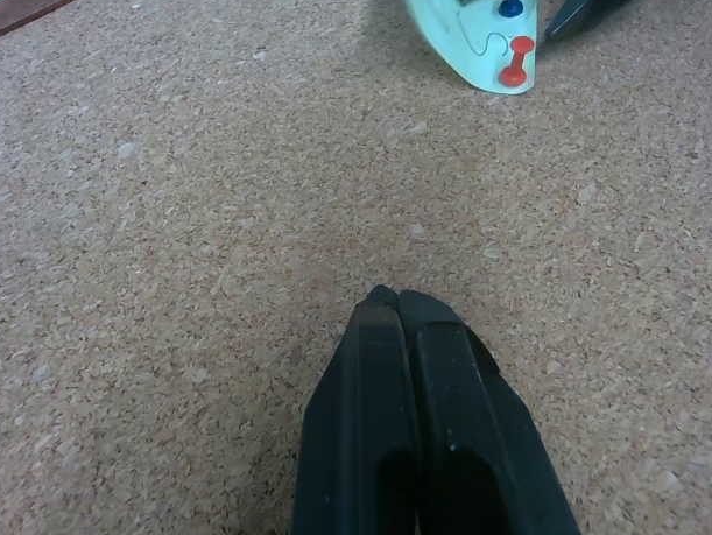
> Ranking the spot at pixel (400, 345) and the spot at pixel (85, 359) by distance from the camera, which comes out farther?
The spot at pixel (85, 359).
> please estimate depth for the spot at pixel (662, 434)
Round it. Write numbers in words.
Nine centimetres.
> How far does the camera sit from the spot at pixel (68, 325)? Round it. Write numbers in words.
Eleven centimetres.
